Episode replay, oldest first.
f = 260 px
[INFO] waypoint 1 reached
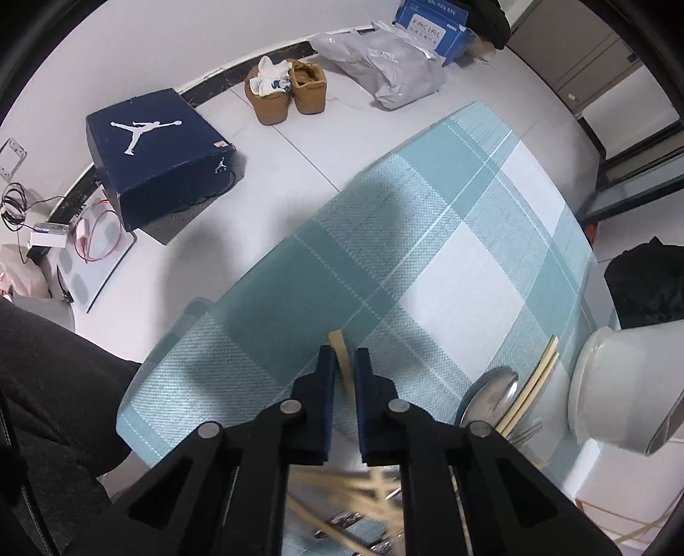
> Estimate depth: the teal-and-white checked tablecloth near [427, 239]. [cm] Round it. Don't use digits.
fourteen centimetres
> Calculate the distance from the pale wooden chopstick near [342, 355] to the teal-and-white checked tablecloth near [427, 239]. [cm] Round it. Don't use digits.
eight centimetres
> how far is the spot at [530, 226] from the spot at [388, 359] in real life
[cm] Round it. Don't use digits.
fifteen centimetres
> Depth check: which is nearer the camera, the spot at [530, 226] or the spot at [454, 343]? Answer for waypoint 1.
the spot at [454, 343]
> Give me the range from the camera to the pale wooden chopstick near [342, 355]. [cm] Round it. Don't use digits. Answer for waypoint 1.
twelve centimetres
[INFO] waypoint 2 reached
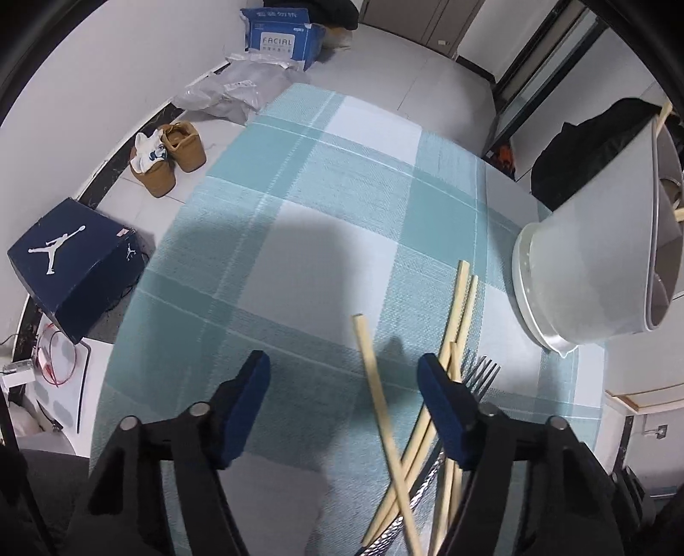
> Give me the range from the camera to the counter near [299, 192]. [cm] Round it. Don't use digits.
fifteen centimetres
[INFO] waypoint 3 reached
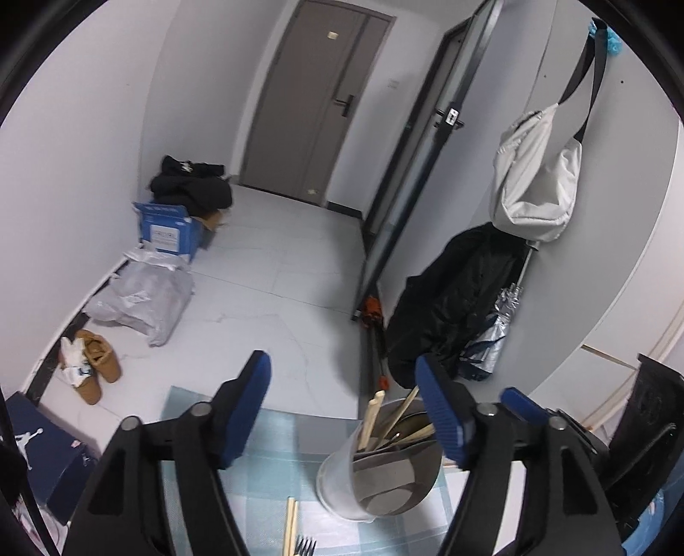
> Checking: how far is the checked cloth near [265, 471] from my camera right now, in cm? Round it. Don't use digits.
twenty-eight centimetres
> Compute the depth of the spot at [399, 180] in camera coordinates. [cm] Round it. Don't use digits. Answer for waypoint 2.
seventeen centimetres
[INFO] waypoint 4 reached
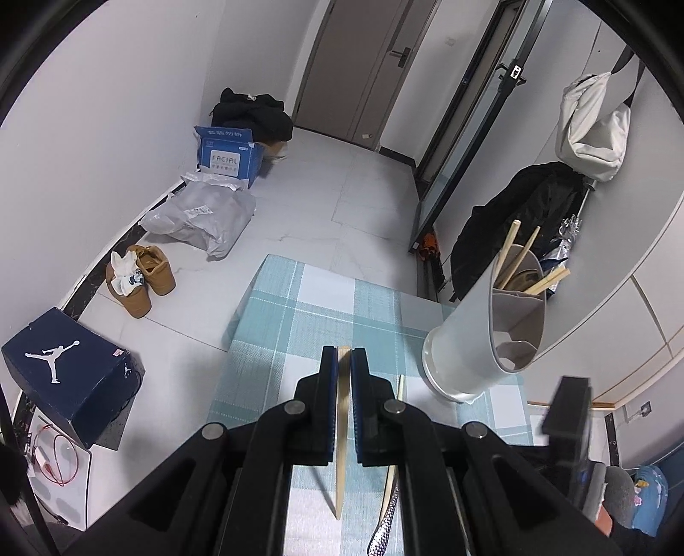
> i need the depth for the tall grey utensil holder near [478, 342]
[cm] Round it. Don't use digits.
twenty-three centimetres
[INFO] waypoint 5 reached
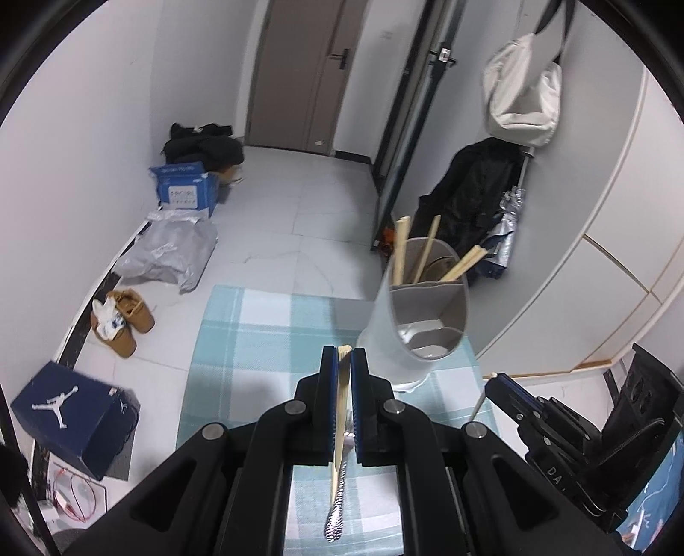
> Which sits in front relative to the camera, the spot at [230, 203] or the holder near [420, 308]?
the holder near [420, 308]
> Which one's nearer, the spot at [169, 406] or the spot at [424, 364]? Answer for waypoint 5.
the spot at [424, 364]
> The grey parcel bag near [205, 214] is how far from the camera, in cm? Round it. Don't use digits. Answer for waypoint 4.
seventy-nine centimetres
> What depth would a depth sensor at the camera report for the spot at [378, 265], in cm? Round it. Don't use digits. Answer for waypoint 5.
one hundred twenty-three centimetres
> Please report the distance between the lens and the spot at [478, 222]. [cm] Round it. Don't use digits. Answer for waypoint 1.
fifteen centimetres
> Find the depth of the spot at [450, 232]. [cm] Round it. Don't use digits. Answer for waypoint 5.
fifty-seven centimetres
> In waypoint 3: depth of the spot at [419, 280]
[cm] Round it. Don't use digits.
seventy-two centimetres
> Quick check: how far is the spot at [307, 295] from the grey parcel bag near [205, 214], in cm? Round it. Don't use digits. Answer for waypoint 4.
sixty-seven centimetres
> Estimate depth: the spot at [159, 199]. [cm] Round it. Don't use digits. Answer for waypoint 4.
eighty-four centimetres
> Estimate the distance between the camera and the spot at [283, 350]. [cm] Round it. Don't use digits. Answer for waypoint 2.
thirteen centimetres
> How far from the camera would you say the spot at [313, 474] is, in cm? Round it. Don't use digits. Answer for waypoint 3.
thirty centimetres
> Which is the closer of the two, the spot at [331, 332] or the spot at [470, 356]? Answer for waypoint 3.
the spot at [470, 356]
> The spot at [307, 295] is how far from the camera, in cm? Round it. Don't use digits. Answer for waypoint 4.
thirty-three centimetres
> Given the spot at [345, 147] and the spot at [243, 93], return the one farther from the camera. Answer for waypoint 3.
the spot at [345, 147]
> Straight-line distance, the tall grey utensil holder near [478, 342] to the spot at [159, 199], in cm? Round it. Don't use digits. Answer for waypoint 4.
one hundred fifteen centimetres
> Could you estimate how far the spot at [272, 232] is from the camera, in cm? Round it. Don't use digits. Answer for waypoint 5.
one hundred twenty-four centimetres
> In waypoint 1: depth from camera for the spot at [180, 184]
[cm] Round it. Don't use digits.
thirty-nine centimetres
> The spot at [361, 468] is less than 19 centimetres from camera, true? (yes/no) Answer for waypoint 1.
yes
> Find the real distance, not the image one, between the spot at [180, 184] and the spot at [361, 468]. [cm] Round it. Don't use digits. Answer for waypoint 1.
fifty centimetres
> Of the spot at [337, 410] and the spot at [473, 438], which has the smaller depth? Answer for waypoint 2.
the spot at [473, 438]
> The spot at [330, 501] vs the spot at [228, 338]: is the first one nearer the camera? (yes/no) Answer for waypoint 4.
yes
